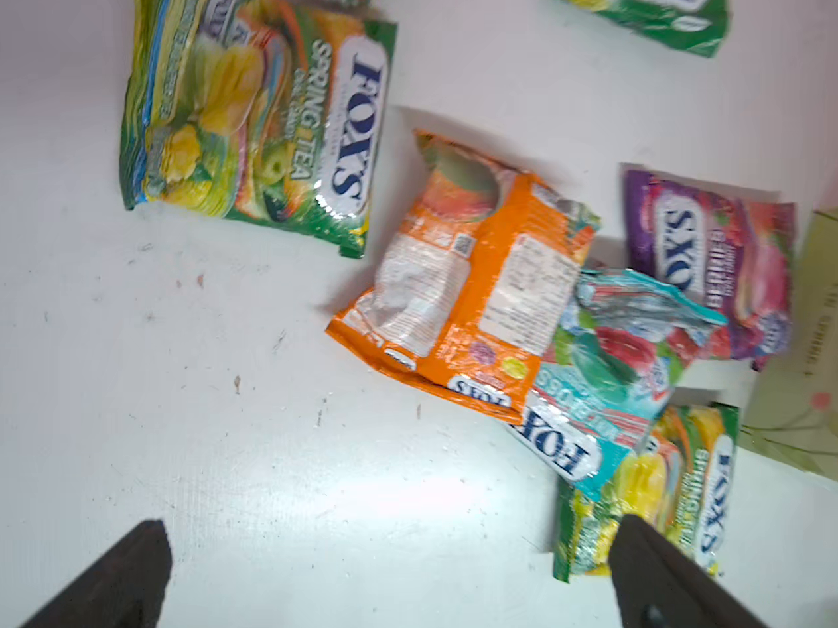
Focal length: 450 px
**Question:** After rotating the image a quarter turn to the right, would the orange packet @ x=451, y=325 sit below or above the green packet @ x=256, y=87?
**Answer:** Below

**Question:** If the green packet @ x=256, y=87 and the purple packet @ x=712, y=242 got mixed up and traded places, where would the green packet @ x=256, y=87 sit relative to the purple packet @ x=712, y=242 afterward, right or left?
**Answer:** Right

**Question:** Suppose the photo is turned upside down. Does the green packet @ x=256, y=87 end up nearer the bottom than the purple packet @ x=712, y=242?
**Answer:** Yes

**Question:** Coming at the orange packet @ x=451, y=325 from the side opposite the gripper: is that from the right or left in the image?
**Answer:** Right

